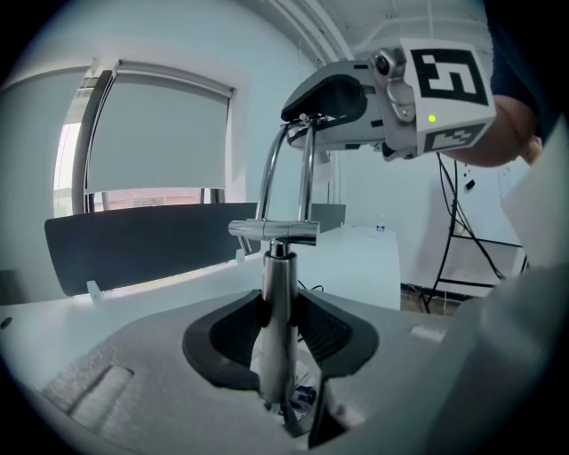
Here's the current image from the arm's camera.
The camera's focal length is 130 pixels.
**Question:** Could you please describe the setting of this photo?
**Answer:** It is an indoor room with pale walls and white tables, like an office or workspace.

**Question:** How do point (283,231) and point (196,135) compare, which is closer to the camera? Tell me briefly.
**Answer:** It looks like point (283,231) is nearer.

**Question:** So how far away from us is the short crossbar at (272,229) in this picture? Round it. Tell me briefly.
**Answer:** It's about 9 centimeters away.

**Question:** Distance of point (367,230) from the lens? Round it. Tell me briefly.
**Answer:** 125 centimeters from the camera.

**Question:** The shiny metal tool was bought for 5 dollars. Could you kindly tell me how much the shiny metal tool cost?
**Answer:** 5 dollars

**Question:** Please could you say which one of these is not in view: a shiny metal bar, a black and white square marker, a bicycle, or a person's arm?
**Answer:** Bicycle

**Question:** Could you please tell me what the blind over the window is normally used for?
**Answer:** Blocking out sunlight

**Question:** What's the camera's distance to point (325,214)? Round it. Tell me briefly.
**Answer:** Its depth is about 112 centimeters.

